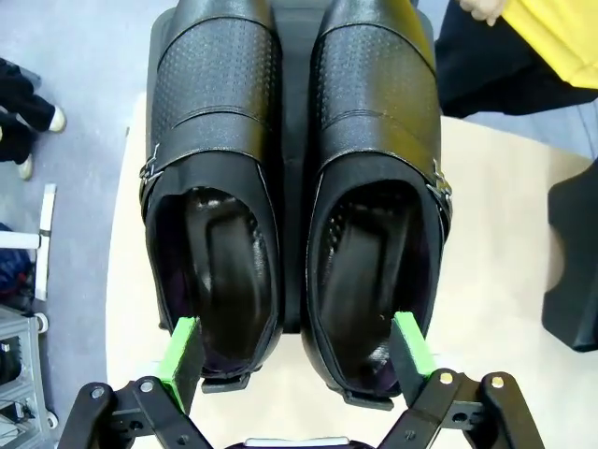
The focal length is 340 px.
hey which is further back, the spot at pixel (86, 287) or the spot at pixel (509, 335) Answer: The spot at pixel (86, 287) is the farther one.
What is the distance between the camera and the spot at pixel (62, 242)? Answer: 121.7 cm from the camera.
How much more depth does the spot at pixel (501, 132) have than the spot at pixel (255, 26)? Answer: Around 15.5 cm, I think.
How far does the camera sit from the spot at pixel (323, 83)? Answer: Roughly 17.3 cm.
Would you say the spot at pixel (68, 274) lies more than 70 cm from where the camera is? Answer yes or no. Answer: yes
